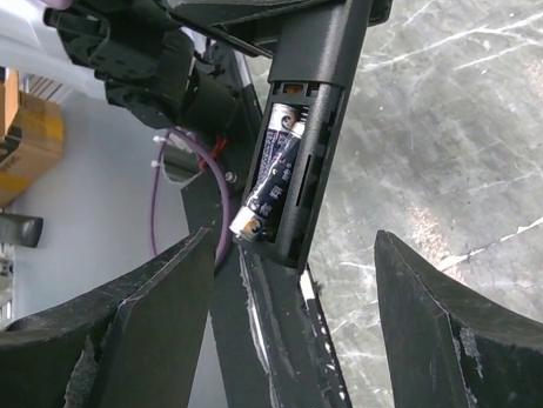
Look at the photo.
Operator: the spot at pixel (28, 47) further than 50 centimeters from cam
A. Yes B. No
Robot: B.
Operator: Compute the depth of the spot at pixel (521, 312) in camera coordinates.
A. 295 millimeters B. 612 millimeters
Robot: A.
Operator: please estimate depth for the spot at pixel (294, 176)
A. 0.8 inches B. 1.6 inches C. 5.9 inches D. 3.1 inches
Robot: C.
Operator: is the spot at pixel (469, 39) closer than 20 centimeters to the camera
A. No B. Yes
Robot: A.
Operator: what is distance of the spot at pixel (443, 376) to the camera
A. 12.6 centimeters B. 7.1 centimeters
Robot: B.
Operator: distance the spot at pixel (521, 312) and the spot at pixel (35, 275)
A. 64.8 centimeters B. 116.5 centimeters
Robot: A.
